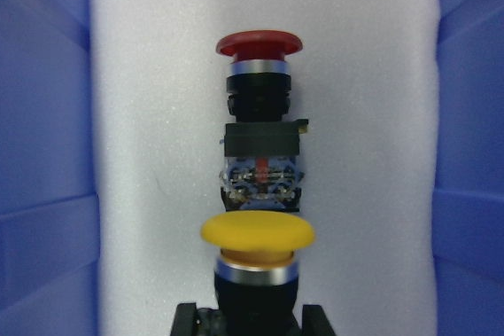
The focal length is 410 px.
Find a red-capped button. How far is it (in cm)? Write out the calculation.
Position in the image: (252, 44)
Edges: (216, 47), (301, 43)
Apparent size = sqrt((301 - 216)^2 + (47 - 43)^2) = 85 px
Actual size ≈ 3.7 cm
Depth = focal length * actual size / apparent size = 410 * 3.7 / 85 = 17.8 cm
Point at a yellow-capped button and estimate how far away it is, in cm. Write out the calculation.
Position in the image: (236, 230)
Edges: (201, 229), (314, 233)
Apparent size = sqrt((314 - 201)^2 + (233 - 229)^2) = 113 px
Actual size ≈ 4.2 cm
Depth = focal length * actual size / apparent size = 410 * 4.2 / 113 = 15.2 cm
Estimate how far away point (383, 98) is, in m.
0.204
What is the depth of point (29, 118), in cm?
15.1
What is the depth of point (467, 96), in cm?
17.8
